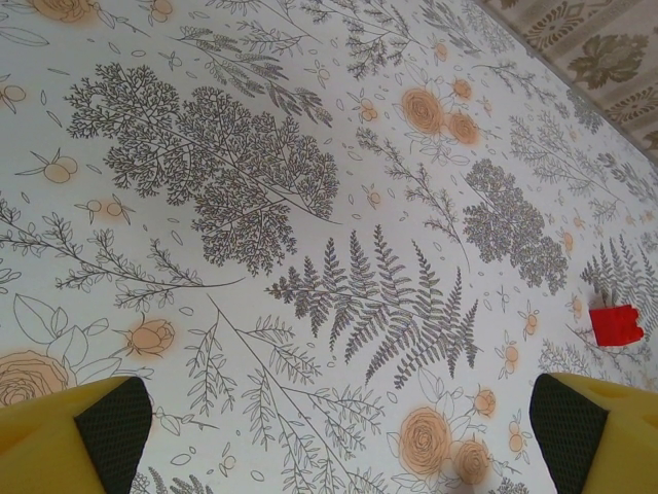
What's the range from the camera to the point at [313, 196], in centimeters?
25.4
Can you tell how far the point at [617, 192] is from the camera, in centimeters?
41.5
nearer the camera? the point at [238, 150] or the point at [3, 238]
point at [3, 238]
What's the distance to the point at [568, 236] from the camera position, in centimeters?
36.0
